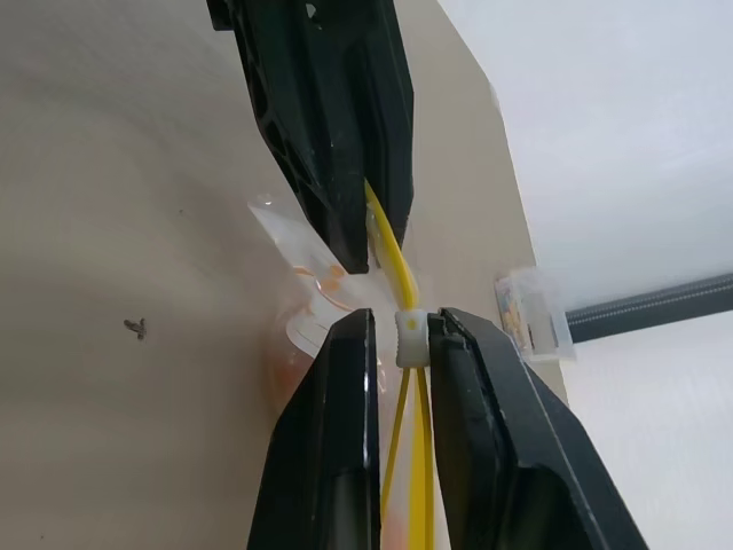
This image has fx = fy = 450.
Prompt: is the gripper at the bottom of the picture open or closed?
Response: it's mostly closed, pinching a small white piece between its fingers.

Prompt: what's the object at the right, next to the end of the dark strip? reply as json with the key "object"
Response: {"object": "small clear plastic container"}

Prompt: Depth-wise, the white slider at pixel (409, 339) or the spot at pixel (312, 289): which comes first?
Response: white slider at pixel (409, 339)

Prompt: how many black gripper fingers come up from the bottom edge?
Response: two fingers

Prompt: Quick one: the spot at pixel (312, 207) or the spot at pixel (146, 105), which is farther out from the camera?
Response: spot at pixel (146, 105)

